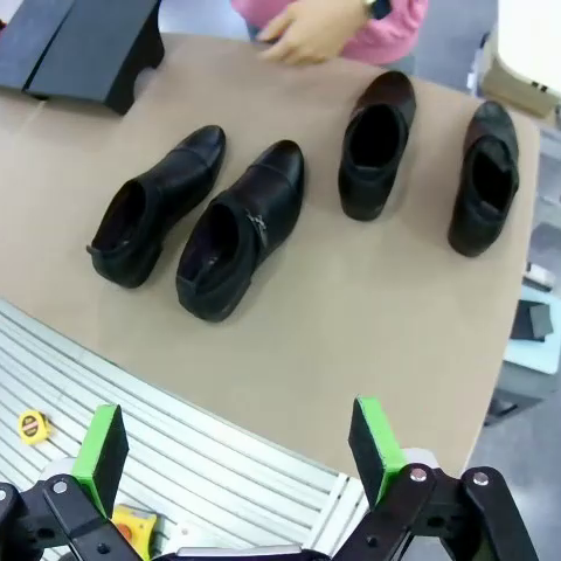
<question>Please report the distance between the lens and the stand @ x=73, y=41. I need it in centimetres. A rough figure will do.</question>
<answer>67 centimetres</answer>
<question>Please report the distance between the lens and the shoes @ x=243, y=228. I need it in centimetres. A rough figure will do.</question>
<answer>47 centimetres</answer>
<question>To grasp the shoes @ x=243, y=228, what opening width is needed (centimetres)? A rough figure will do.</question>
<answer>10 centimetres</answer>
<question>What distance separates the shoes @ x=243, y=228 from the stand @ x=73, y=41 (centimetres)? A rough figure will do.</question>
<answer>55 centimetres</answer>
